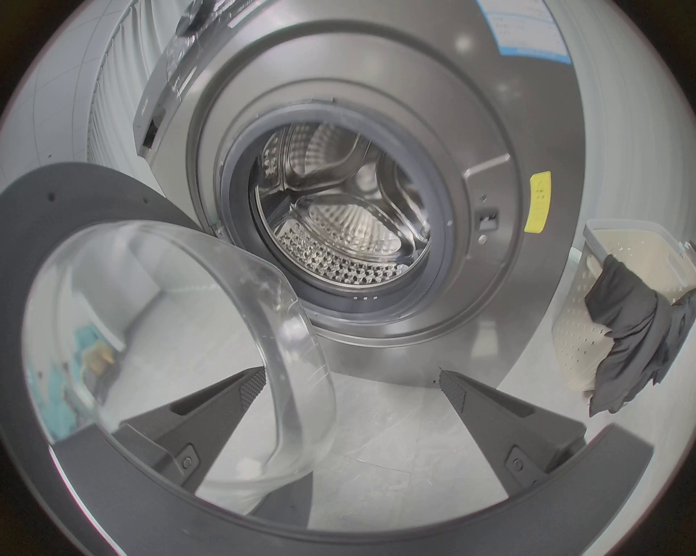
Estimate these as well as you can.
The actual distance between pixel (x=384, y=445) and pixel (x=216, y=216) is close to 61.4 cm.
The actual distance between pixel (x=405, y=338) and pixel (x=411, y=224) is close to 30.2 cm.
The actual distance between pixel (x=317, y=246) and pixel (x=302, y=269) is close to 17.6 cm.
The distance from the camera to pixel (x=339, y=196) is 47.9 cm.
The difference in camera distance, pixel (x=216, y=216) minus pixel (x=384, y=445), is -10.0 cm.
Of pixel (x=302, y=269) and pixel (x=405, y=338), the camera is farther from pixel (x=302, y=269).
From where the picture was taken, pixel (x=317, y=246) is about 54.6 cm away.
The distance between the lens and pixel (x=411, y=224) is 47.1 cm.
